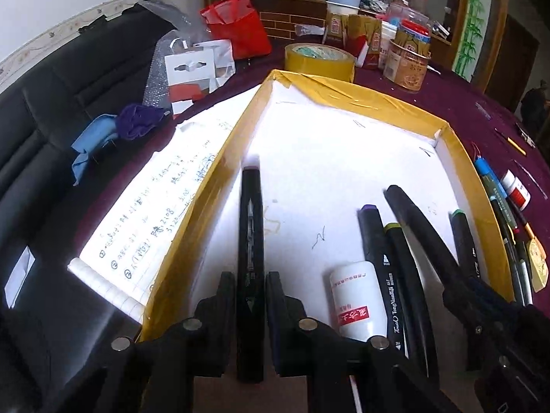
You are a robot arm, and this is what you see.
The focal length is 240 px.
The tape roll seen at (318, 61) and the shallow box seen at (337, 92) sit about 7.4 cm from each other.
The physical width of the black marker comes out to 1.4 cm.
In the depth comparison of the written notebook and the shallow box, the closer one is the written notebook.
